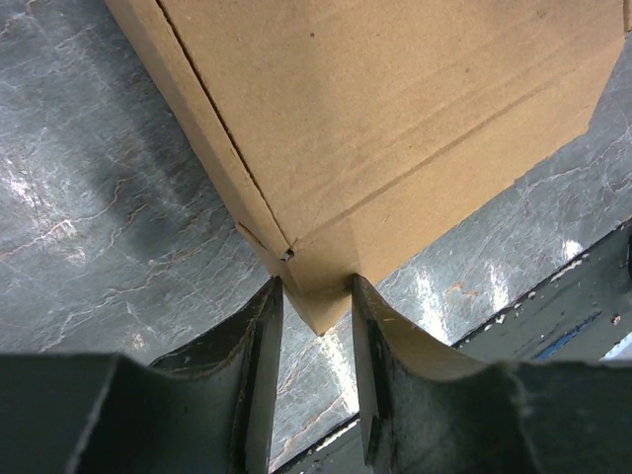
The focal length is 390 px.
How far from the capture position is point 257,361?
0.085 meters

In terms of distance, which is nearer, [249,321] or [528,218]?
[249,321]

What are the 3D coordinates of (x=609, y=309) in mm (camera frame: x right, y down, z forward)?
(241, 60, 321)

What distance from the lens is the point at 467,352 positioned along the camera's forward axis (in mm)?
252

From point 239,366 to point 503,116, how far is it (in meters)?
0.132

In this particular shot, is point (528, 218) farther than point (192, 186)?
Yes

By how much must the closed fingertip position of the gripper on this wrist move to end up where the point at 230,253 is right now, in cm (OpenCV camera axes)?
(-3.6, -1.3, 1.4)

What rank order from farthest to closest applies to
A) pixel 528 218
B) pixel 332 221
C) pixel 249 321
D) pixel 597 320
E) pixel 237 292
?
pixel 597 320
pixel 528 218
pixel 237 292
pixel 332 221
pixel 249 321

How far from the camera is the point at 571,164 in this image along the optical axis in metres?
0.252

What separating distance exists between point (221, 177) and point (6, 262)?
8.2 cm

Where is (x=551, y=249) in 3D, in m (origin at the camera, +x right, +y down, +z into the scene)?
(0.159, 0.008, 0.266)

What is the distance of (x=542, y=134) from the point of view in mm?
167

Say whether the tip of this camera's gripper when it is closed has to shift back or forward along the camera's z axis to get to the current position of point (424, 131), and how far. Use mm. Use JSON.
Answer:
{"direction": "back", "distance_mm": 20}

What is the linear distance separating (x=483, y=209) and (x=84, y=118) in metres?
0.201

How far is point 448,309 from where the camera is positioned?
234 mm

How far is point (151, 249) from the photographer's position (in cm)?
14.8

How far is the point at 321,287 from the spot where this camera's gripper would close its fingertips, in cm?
1.3

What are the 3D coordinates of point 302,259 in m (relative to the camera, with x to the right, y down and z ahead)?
(-0.006, 0.007, 0.124)

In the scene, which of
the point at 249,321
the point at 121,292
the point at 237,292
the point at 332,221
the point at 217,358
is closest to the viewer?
the point at 217,358

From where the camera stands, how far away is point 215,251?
0.524 ft

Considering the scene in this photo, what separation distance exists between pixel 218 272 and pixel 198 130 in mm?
75

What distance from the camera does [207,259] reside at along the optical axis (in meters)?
0.159

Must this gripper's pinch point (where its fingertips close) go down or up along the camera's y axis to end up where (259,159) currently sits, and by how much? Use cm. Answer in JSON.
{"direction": "up", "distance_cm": 4.1}

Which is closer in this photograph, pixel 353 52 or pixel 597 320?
pixel 353 52

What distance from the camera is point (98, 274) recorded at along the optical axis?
0.142 m

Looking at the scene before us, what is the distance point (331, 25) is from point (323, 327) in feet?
0.334

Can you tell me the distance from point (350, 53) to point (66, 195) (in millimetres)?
105
